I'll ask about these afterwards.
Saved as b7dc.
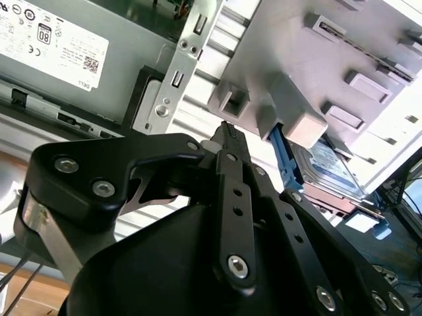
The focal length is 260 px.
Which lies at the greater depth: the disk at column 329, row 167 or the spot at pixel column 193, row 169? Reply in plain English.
Of the two, the disk at column 329, row 167 and the spot at pixel column 193, row 169, the farther is the disk at column 329, row 167.
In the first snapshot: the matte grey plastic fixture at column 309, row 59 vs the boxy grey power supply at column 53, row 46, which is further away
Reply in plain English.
Of the matte grey plastic fixture at column 309, row 59 and the boxy grey power supply at column 53, row 46, the one sitting further away is the matte grey plastic fixture.
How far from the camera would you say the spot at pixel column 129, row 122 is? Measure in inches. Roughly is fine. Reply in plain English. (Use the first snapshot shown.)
The camera's distance to the spot at pixel column 129, row 122 comes out to 8 inches.
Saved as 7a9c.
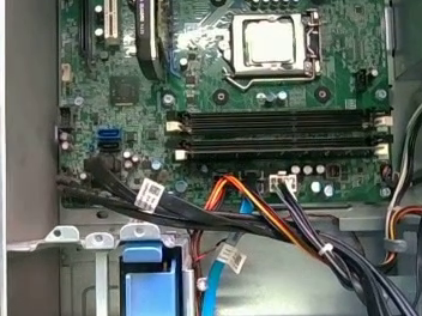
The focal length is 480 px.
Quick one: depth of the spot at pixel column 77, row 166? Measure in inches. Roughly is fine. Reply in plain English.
Along the camera's viewing axis, the spot at pixel column 77, row 166 is 14 inches out.
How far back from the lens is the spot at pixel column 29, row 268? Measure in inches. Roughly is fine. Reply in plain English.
The depth of the spot at pixel column 29, row 268 is 11 inches.
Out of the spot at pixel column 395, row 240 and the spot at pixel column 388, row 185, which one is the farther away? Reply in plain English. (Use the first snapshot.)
Of the spot at pixel column 395, row 240 and the spot at pixel column 388, row 185, the more remote from the camera is the spot at pixel column 395, row 240.
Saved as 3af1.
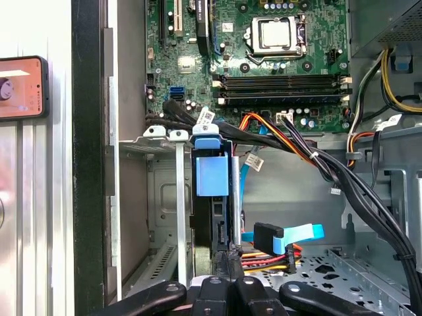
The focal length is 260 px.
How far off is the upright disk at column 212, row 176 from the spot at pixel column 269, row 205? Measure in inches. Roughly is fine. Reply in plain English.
In the real scene, the spot at pixel column 269, row 205 and the upright disk at column 212, row 176 are separated by 7 inches, point to point.
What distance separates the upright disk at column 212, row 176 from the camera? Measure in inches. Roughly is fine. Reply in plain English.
The camera is separated from the upright disk at column 212, row 176 by 7 inches.
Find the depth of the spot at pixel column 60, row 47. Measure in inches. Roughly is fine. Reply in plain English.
Measured from the camera, the spot at pixel column 60, row 47 is 13 inches away.
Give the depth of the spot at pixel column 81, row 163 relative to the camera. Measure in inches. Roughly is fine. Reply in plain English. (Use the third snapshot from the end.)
Measured from the camera, the spot at pixel column 81, row 163 is 3 inches away.
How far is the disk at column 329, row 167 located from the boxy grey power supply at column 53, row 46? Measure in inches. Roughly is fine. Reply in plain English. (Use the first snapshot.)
The direct distance between the disk at column 329, row 167 and the boxy grey power supply at column 53, row 46 works out to 11 inches.
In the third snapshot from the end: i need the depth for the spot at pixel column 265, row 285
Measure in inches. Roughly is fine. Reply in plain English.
Measured from the camera, the spot at pixel column 265, row 285 is 3 inches away.
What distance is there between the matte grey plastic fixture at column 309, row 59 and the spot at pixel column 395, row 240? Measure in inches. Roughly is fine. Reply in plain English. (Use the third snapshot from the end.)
Straight-line distance, the matte grey plastic fixture at column 309, row 59 to the spot at pixel column 395, row 240: 71 inches.
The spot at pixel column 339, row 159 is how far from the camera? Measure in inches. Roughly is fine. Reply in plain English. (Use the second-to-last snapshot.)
Looking through the camera, the spot at pixel column 339, row 159 is about 14 inches away.
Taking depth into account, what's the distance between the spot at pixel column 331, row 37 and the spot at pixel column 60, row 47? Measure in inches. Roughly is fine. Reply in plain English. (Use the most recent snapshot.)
The real-world distance between the spot at pixel column 331, row 37 and the spot at pixel column 60, row 47 is approximately 13 inches.
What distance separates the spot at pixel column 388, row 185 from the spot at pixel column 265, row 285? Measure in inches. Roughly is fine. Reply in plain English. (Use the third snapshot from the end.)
From the spot at pixel column 388, row 185 to the spot at pixel column 265, row 285 it is 64 inches.
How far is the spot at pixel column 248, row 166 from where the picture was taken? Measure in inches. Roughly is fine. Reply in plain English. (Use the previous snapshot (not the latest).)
From the look of it, the spot at pixel column 248, row 166 is 14 inches from the camera.
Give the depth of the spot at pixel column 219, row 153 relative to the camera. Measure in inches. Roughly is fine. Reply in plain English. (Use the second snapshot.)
The spot at pixel column 219, row 153 is at a depth of 13 inches.
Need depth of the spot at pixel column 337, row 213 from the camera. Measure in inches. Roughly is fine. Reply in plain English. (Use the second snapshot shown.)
The range from the camera to the spot at pixel column 337, row 213 is 14 inches.
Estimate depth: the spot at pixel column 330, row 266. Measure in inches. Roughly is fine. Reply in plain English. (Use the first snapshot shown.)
From the lens, the spot at pixel column 330, row 266 is about 4 inches away.
